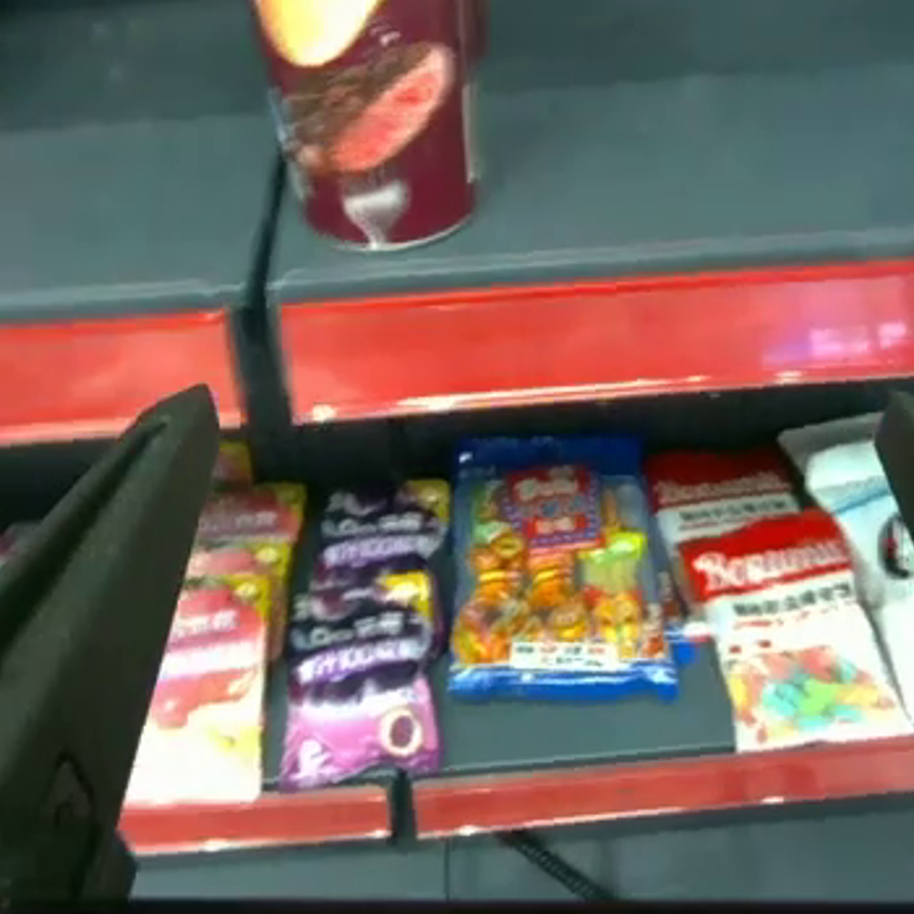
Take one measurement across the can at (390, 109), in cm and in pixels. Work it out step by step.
True size ≈ 6.3 cm
Edges: (272, 113), (468, 108)
Size in the image = √((468 - 272)² + (113 - 108)²) = 196 px
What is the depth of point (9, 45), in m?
0.447
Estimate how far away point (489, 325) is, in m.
0.281
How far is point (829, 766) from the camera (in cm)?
58.7
